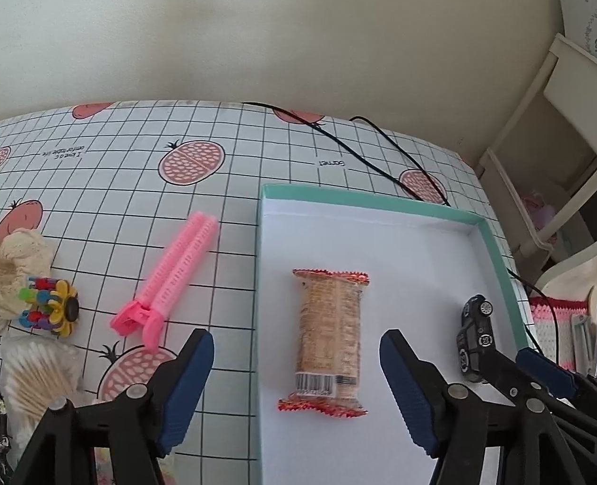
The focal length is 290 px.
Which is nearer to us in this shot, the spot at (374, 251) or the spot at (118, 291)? the spot at (118, 291)
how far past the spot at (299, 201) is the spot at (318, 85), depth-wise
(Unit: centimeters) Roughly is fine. about 15 cm
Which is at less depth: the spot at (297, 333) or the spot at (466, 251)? the spot at (297, 333)
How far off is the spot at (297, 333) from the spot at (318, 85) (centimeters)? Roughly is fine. about 36 cm
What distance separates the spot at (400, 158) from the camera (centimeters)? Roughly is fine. about 34 cm
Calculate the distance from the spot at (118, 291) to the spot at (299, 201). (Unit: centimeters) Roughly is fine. about 16 cm
